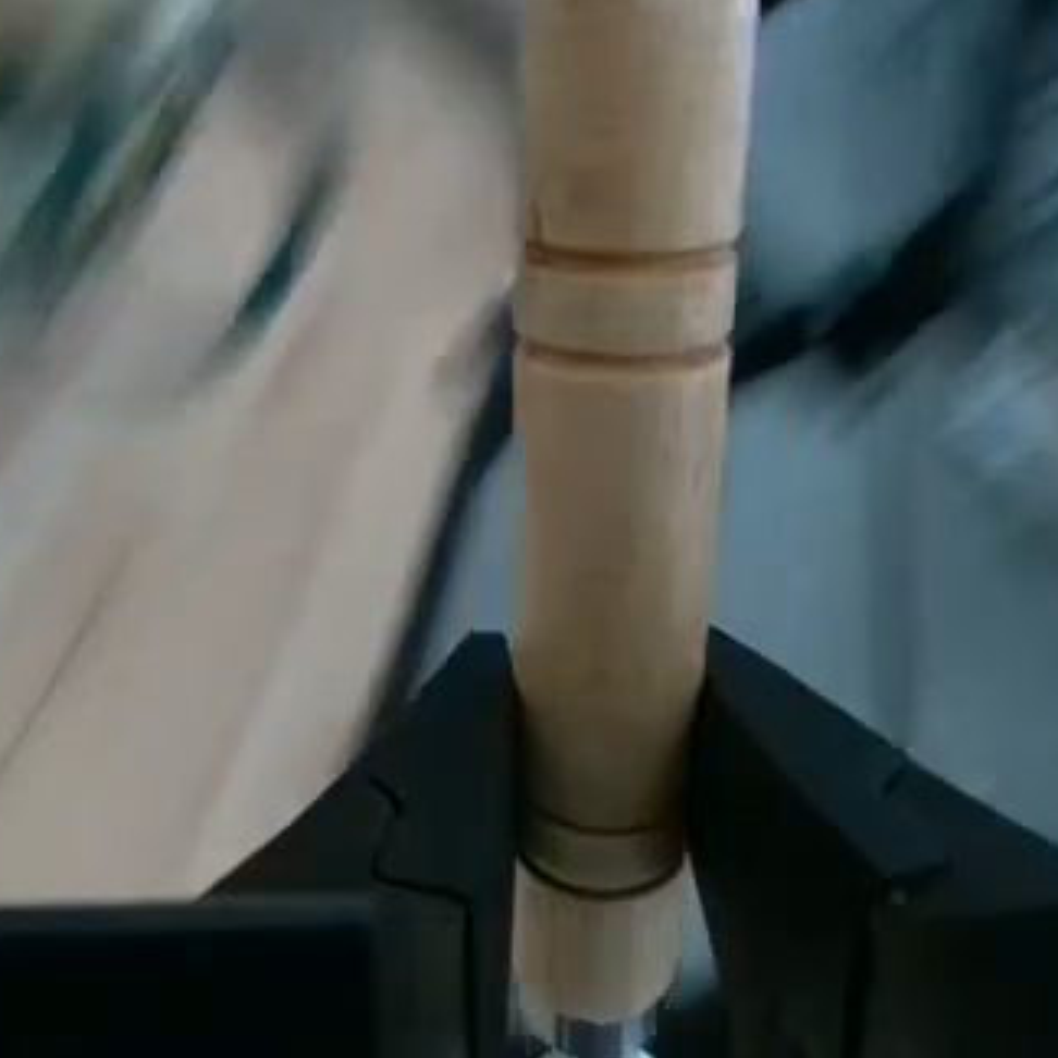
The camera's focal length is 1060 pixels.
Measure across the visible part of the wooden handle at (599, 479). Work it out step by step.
True size ≈ 1.6 cm
Endpoints: (528, 474), (721, 488)
Size in the image = √((721 − 528)² + (488 − 474)²) = 194 px
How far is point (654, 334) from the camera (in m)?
0.08
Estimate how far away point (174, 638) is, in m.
0.37
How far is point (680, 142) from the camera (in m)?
0.07
